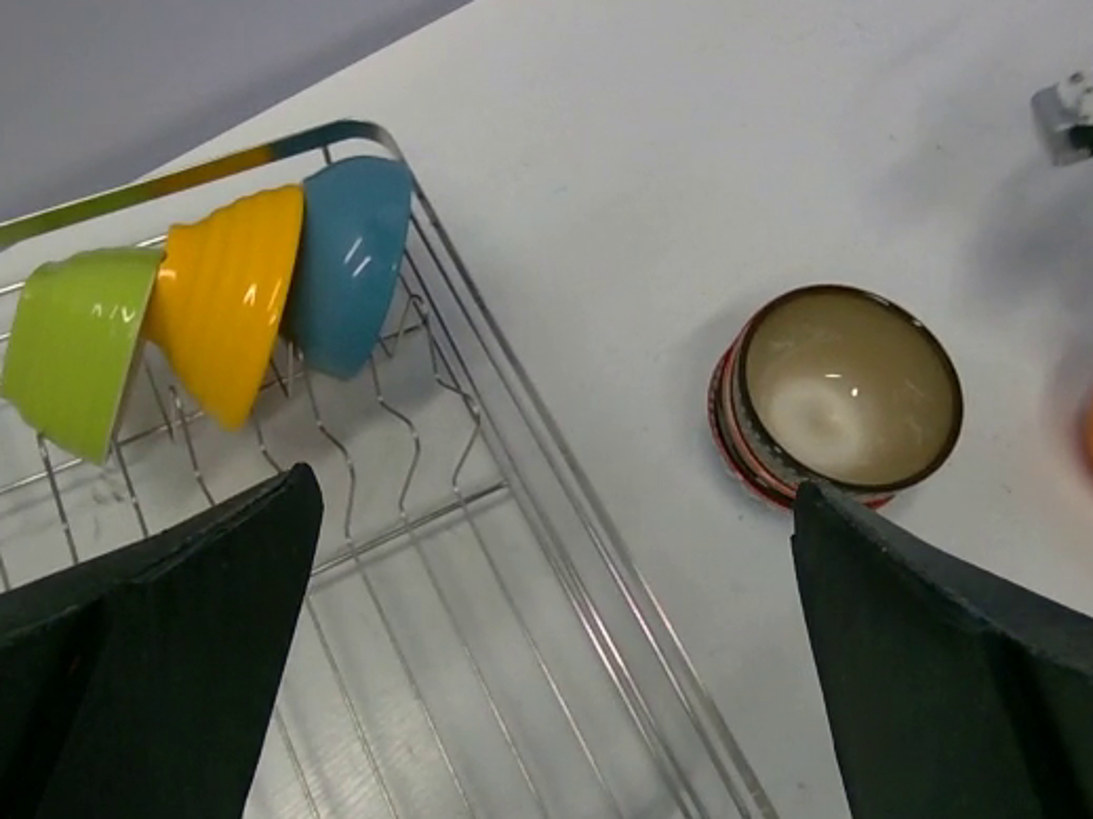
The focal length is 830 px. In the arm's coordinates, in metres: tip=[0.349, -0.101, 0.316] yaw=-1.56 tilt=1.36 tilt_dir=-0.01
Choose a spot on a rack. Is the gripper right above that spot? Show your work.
Rack: pixel (498, 725)
Going straight down, the gripper lands at: (521, 707)
Offset right in the image ≈ -0.011 m
Offset up in the image ≈ -0.009 m
Image right, in the arm's axes = (cos(yaw), sin(yaw)) = (cos(-1.56), sin(-1.56)) = (0.011, -1.000)
Image up, in the arm's axes = (-sin(yaw), cos(yaw)) = (1.000, 0.011)
Move = offset right × image right + offset up × image up = -0.011 × (0.011, -1.000) + (-0.009) × (1.000, 0.011) = (-0.009, 0.011) m
Target = tip + move = (0.349, -0.101) + (-0.009, 0.011) = (0.340, -0.090) m
Distance to move = √((-0.009)² + 0.011²) = 0.014 m
Lined up (within 0.02 m)? 0.014 < 0.02, so yes
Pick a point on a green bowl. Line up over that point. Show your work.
Green bowl: pixel (72, 350)
Going straight down, the gripper lands at: (521, 707)
Offset right in the image ≈ -0.199 m
Offset up in the image ≈ 0.121 m
Image right, in the arm's axes = (cos(yaw), sin(yaw)) = (cos(-1.56), sin(-1.56)) = (0.011, -1.000)
Image up, in the arm's axes = (-sin(yaw), cos(yaw)) = (1.000, 0.011)
Move = offset right × image right + offset up × image up = -0.199 × (0.011, -1.000) + 0.121 × (1.000, 0.011) = (0.119, 0.200) m
Target = tip + move = (0.349, -0.101) + (0.119, 0.200) = (0.468, 0.099) m
Distance to move = √(0.119² + 0.200²) = 0.233 m
Lined up before moving (within 0.02 m)? 0.233 ≥ 0.02, so no
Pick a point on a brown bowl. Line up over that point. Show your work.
Brown bowl: pixel (845, 392)
Going straight down, the gripper lands at: (521, 707)
Offset right in the image ≈ 0.168 m
Offset up in the image ≈ 0.159 m
Image right, in the arm's axes = (cos(yaw), sin(yaw)) = (cos(-1.56), sin(-1.56)) = (0.011, -1.000)
Image up, in the arm's axes = (-sin(yaw), cos(yaw)) = (1.000, 0.011)
Move = offset right × image right + offset up × image up = 0.168 × (0.011, -1.000) + 0.159 × (1.000, 0.011) = (0.161, -0.166) m
Target = tip + move = (0.349, -0.101) + (0.161, -0.166) = (0.510, -0.267) m
Distance to move = √(0.161² + (-0.166)²) = 0.231 m
Lined up before moving (within 0.02 m)? 0.231 ≥ 0.02, so no
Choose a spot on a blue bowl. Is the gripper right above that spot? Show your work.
Blue bowl: pixel (359, 203)
Going straight down, the gripper lands at: (521, 707)
Offset right in the image ≈ -0.088 m
Offset up in the image ≈ 0.201 m
Image right, in the arm's axes = (cos(yaw), sin(yaw)) = (cos(-1.56), sin(-1.56)) = (0.011, -1.000)
Image up, in the arm's axes = (-sin(yaw), cos(yaw)) = (1.000, 0.011)
Move = offset right × image right + offset up × image up = -0.088 × (0.011, -1.000) + 0.201 × (1.000, 0.011) = (0.200, 0.090) m
Target = tip + move = (0.349, -0.101) + (0.200, 0.090) = (0.549, -0.011) m
Distance to move = √(0.200² + 0.090²) = 0.219 m
Lined up (within 0.02 m)? 0.219 ≥ 0.02, so no
